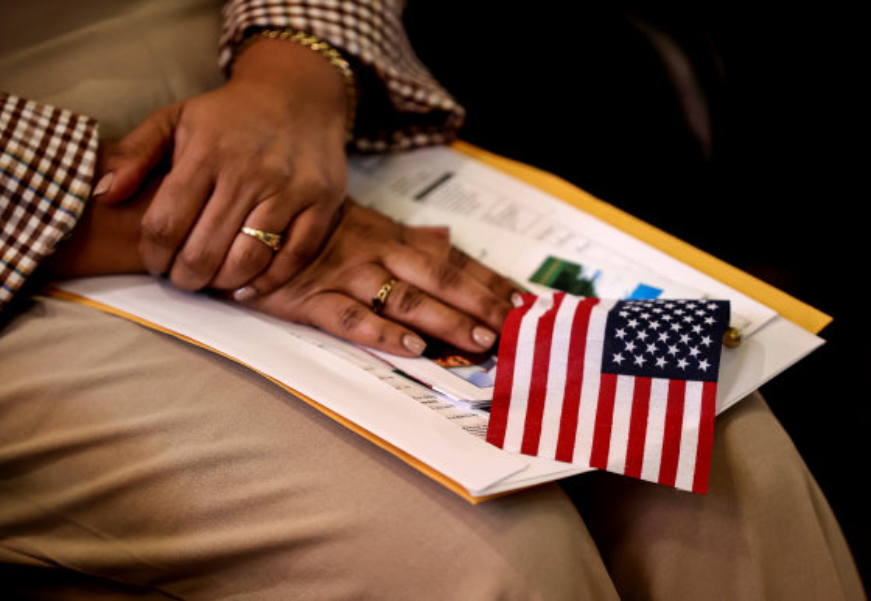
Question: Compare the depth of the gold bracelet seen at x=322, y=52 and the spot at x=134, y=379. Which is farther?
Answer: The gold bracelet seen at x=322, y=52, it's more distant.

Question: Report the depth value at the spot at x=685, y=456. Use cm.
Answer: Roughly 35.7 centimeters.

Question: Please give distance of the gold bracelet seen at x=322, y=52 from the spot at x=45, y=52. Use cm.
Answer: I'd say 13.1 centimeters.

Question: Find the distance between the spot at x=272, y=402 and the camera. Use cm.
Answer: Approximately 37.5 centimeters.

